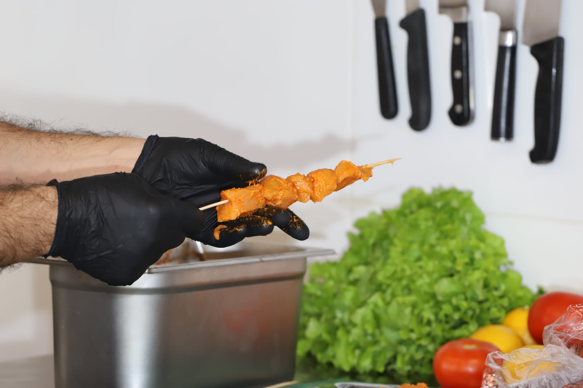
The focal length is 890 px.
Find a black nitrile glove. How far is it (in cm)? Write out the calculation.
Location: (207, 184)
Opposite edges: (144, 145), (307, 238)
Size in the image = sqrt((307 - 144)^2 + (238 - 145)^2) = 188 px
True size: about 20.4 cm
Depth = focal length * true size / size in the image = 890 * 20.4 / 188 = 96.6 cm
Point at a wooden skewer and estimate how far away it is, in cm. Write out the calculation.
Location: (366, 166)
Opposite edges: (198, 208), (399, 157)
Size in the image = sqrt((399 - 198)^2 + (208 - 157)^2) = 207 px
True size: about 22.6 cm
Depth = focal length * true size / size in the image = 890 * 22.6 / 207 = 97.2 cm
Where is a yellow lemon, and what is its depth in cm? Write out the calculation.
Location: (527, 366)
Opposite edges: (502, 369), (559, 362)
Size in the image = sqrt((559 - 502)^2 + (369 - 362)^2) = 57 px
True size: about 5.5 cm
Depth = focal length * true size / size in the image = 890 * 5.5 / 57 = 85.9 cm
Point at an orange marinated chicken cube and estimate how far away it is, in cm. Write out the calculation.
Location: (240, 202)
Opposite edges: (217, 213), (262, 191)
Size in the image = sqrt((262 - 217)^2 + (213 - 191)^2) = 50 px
True size: about 5.3 cm
Depth = focal length * true size / size in the image = 890 * 5.3 / 50 = 94.3 cm
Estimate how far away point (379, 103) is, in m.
1.349
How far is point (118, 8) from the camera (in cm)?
141.0
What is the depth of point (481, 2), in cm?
119.6
